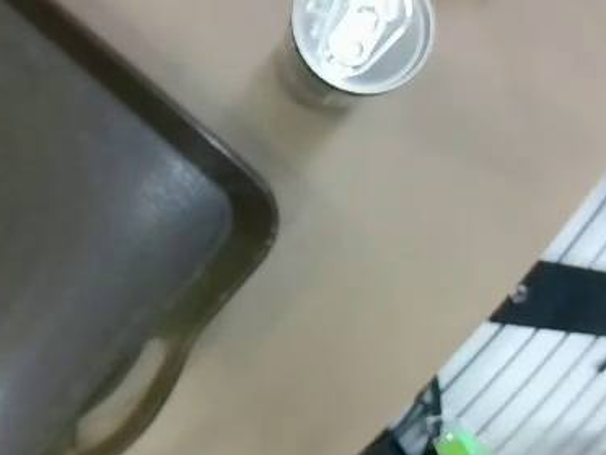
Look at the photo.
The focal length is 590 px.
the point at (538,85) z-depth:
13.0 inches
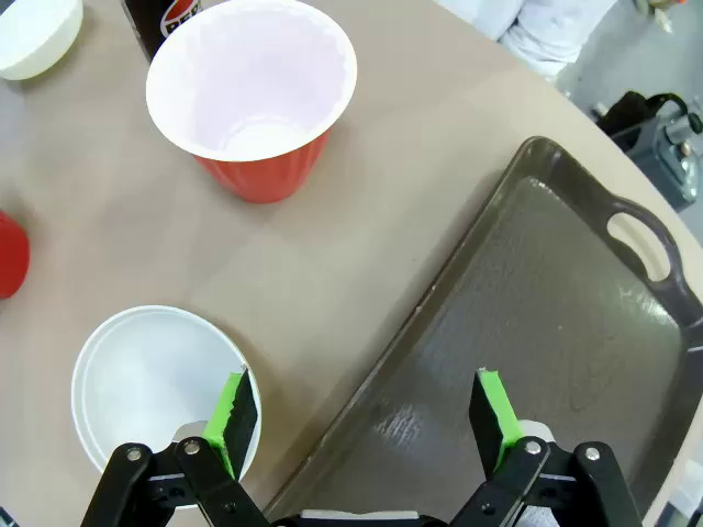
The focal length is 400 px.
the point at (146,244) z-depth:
9.5 inches
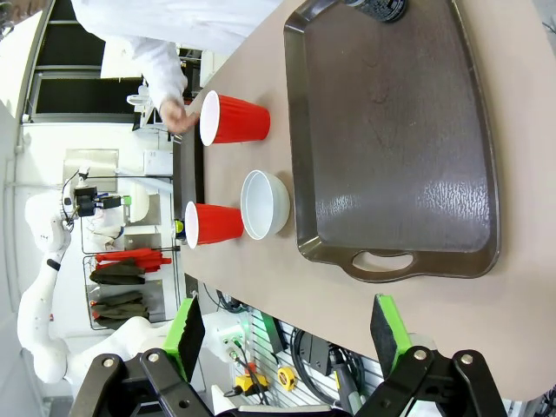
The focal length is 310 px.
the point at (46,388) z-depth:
112.0 inches
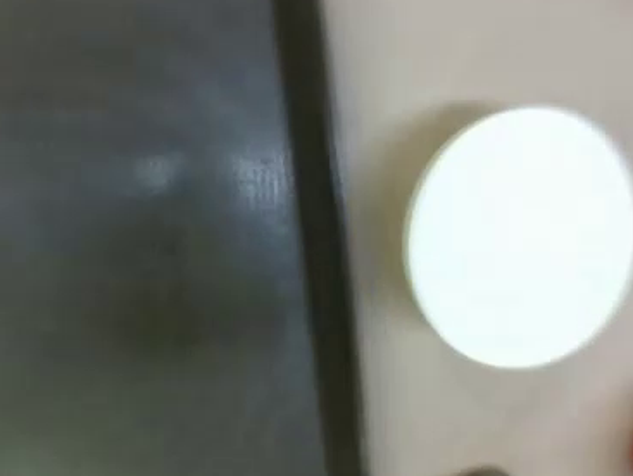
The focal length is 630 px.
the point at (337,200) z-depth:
10.4 inches
